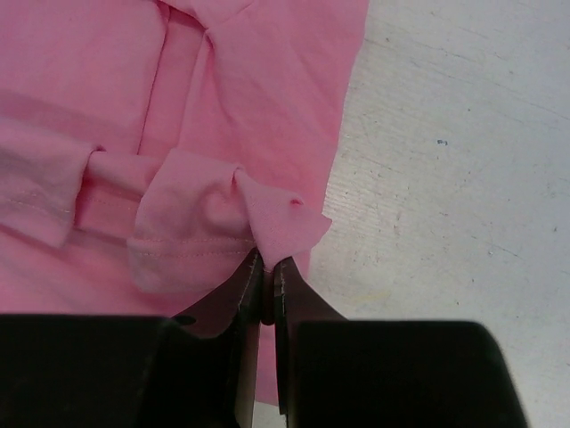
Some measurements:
Could you tell me how far apart the spot at 420,180 and the spot at 133,125 really are?
Answer: 173 millimetres.
How far into the scene is the spot at 164,74, counting from the camera?
Answer: 195 millimetres.
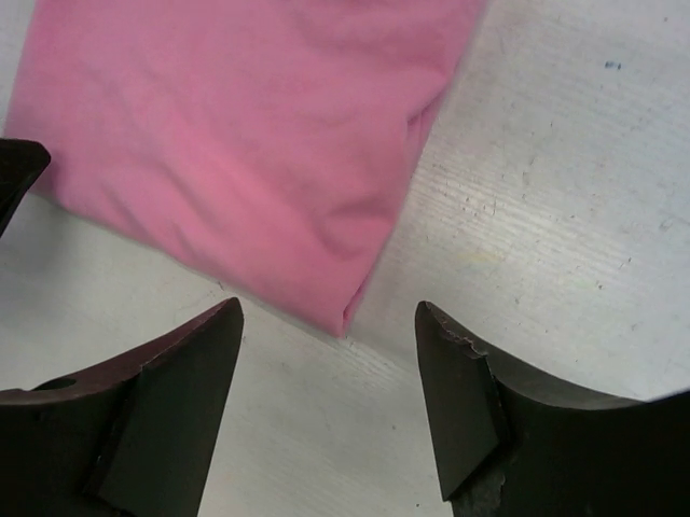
Could you tell me how far apart the spot at 150,23 and the spot at 652,262 really are?
Answer: 297 millimetres.
How far into the scene is the spot at 652,262, counting from the camera?
Answer: 193 millimetres.
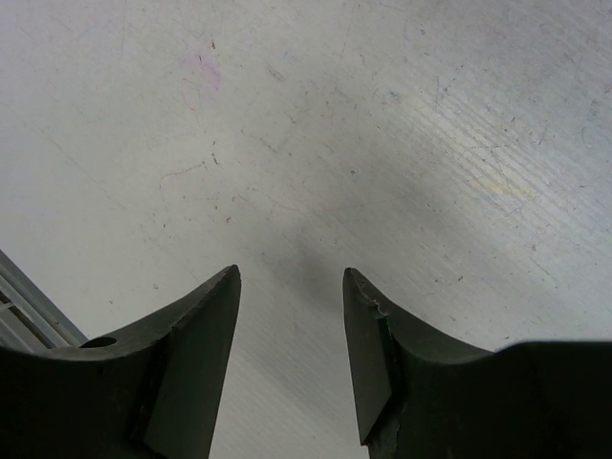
Could you tell me how far apart the spot at 417,112 and the spot at 368,401 really are?
Answer: 127 millimetres.
How far into the scene is the spot at 337,247, counting from the camera?
Answer: 188 millimetres.
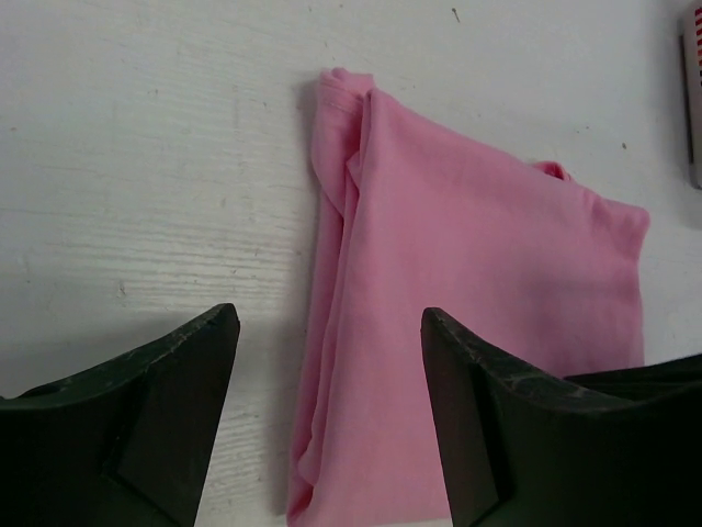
Could you tell me how far apart the spot at 111,146 and the spot at 538,198 really are?
Answer: 244 millimetres.
How far into the scene is the spot at 295,134, counting from the camera?
Answer: 213 millimetres.
